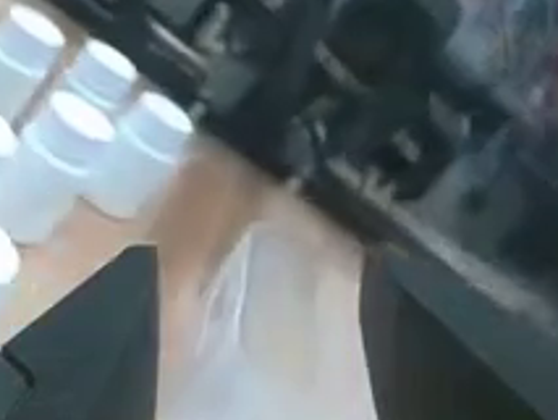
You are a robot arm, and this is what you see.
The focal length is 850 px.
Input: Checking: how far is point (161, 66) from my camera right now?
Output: 751 millimeters
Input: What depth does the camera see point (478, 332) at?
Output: 83 millimeters
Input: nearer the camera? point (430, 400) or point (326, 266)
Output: point (430, 400)
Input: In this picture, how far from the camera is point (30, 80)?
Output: 457 millimeters
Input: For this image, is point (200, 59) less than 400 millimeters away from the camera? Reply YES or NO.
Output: NO
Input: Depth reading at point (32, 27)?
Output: 447 millimeters
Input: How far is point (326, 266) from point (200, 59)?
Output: 233 millimeters
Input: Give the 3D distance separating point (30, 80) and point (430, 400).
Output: 410 millimeters
